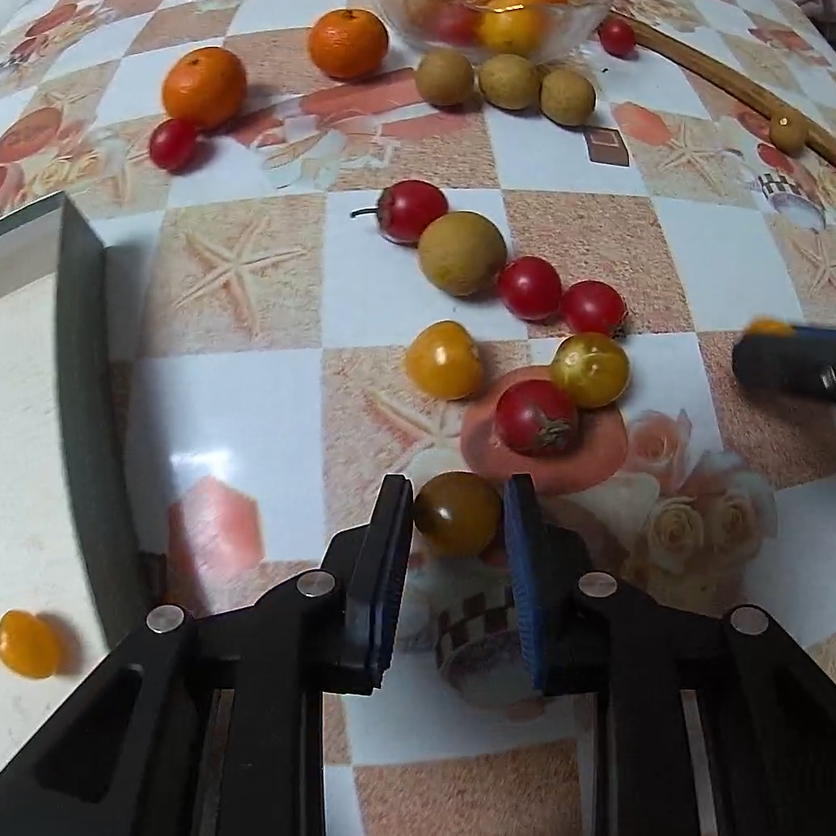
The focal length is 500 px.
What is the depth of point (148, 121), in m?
0.18
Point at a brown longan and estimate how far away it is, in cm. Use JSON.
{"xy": [462, 252], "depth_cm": 14.4}
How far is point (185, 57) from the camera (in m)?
0.16
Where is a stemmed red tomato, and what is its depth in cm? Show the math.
Location: (413, 209)
Opposite edges: (381, 233), (427, 182)
Size in pixels = sqrt((427 - 381)**2 + (233 - 182)**2) = 69 px
True size ~ 2.2 cm
Depth = focal length * true size / size in pixels = 500 * 2.2 / 69 = 15.9 cm
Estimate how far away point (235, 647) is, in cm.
6.6
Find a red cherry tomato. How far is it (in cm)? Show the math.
Location: (536, 415)
Opposite edges: (493, 418), (580, 418)
Size in pixels = 580 - 493 = 87 px
True size ~ 2.4 cm
Depth = focal length * true size / size in pixels = 500 * 2.4 / 87 = 13.8 cm
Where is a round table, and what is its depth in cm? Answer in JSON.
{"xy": [615, 230], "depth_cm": 18.3}
